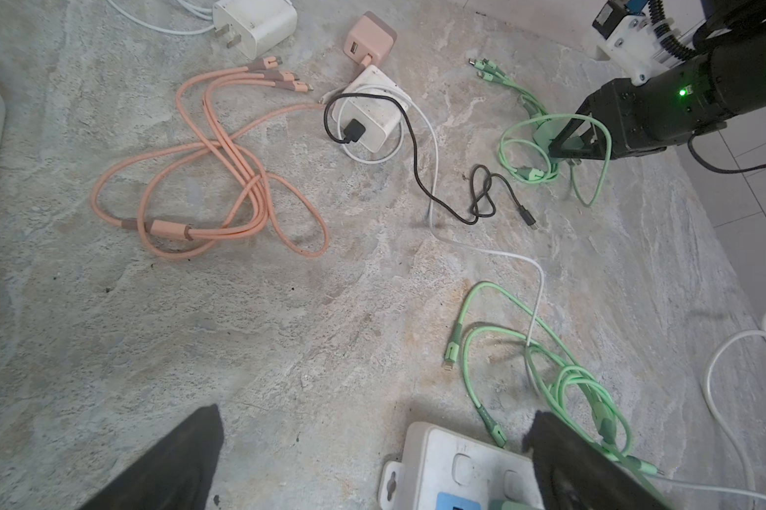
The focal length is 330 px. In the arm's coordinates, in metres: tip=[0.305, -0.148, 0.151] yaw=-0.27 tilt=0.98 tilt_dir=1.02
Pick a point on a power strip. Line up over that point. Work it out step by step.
Power strip: at (435, 456)
Spot straight below the gripper: (284, 415)
Error right in the picture ≈ 0.093 m
Error up in the picture ≈ -0.022 m
Picture right, in the arm's axes = (cos(yaw), sin(yaw)) = (cos(-0.27), sin(-0.27)) = (0.964, -0.267)
Picture up, in the arm's axes = (-sin(yaw), cos(yaw)) = (0.267, 0.964)
Move = error right × picture right + error up × picture up = 0.093 × (0.964, -0.267) + (-0.022) × (0.267, 0.964) = (0.084, -0.046) m
Target = tip + move = (0.305, -0.148) + (0.084, -0.046) = (0.389, -0.194) m
Length of the move = √(0.084² + (-0.046)²) = 0.096 m
Already lined up (within 0.02 m)? 0.096 ≥ 0.02, so no
